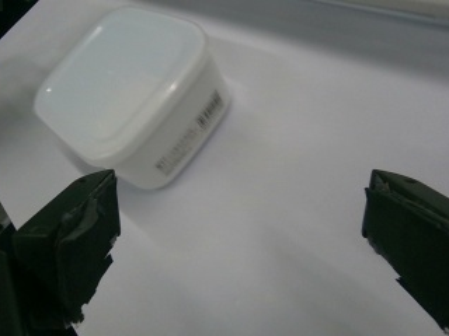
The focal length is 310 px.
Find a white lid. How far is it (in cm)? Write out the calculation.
Location: (110, 93)
Opposite edges: (65, 142), (178, 19)
Apparent size = sqrt((178 - 65)^2 + (142 - 19)^2) = 167 px
Actual size ≈ 11.0 cm
Distance from the camera = focal length * actual size / apparent size = 310 * 11.0 / 167 = 20.4 cm
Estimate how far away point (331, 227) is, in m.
0.175
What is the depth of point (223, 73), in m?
0.259
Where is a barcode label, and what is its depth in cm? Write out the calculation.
Location: (197, 130)
Opposite edges: (162, 171), (221, 99)
Apparent size = sqrt((221 - 162)^2 + (171 - 99)^2) = 93 px
Actual size ≈ 6.6 cm
Distance from the camera = focal length * actual size / apparent size = 310 * 6.6 / 93 = 22.0 cm
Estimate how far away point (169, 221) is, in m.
0.217
